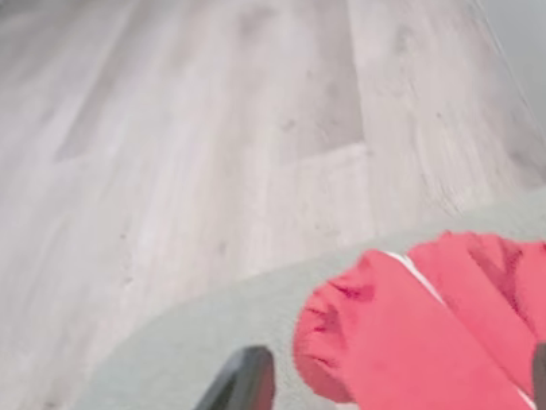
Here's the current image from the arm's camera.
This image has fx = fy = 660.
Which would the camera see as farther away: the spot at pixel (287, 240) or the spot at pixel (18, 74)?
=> The spot at pixel (18, 74)
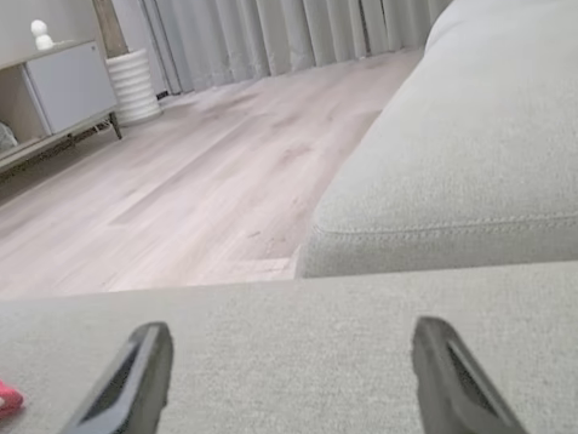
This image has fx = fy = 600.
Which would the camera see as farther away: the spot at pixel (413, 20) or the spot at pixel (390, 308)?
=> The spot at pixel (413, 20)
